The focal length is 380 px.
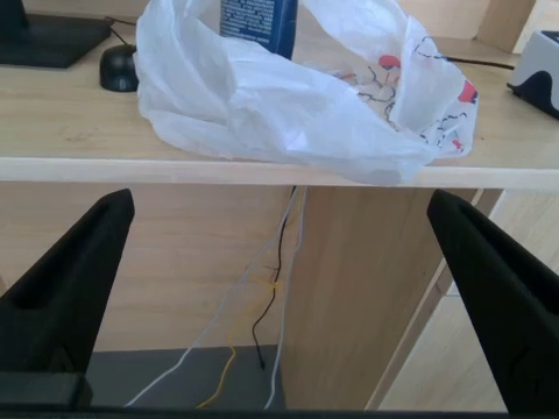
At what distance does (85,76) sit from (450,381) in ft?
1.934

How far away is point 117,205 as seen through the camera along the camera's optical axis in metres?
0.117

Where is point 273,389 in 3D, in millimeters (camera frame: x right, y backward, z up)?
(-23, -1096, -524)

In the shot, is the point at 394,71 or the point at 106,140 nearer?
the point at 106,140

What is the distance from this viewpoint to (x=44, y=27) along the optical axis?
48.0 cm

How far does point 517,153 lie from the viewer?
13.38 inches

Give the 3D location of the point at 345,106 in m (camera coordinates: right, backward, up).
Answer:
(0.031, -0.189, 0.050)

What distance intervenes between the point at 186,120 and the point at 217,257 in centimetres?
71.5

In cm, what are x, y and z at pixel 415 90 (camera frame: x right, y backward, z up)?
(12.1, -35.3, 10.7)

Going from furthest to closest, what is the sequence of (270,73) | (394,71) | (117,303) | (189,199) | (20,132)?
(117,303) > (189,199) > (394,71) > (20,132) > (270,73)

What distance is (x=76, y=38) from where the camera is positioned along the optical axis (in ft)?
1.506

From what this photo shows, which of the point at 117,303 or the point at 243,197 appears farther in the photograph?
the point at 117,303

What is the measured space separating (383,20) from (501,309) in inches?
15.38

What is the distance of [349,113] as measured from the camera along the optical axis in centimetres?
19.1

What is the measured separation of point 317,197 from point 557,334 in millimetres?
709

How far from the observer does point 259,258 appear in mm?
959

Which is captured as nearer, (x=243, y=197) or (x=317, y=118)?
(x=317, y=118)

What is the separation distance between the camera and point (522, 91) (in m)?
0.470

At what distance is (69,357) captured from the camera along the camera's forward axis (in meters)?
0.080

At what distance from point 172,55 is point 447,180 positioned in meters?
0.229

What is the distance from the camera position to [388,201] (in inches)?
19.98

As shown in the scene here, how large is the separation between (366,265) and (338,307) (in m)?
0.146

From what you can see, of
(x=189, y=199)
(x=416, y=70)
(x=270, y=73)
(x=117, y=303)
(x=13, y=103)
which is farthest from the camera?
(x=117, y=303)
